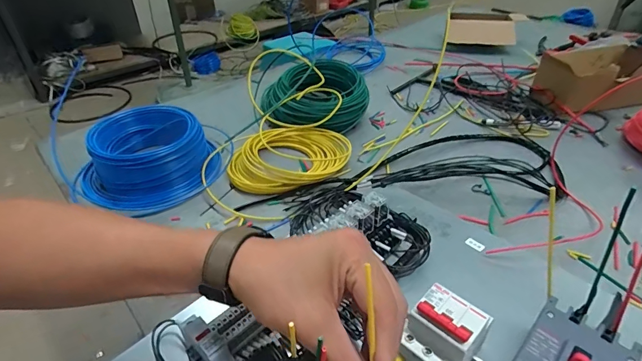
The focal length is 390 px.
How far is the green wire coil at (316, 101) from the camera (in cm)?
77.0
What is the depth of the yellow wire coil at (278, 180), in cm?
65.3
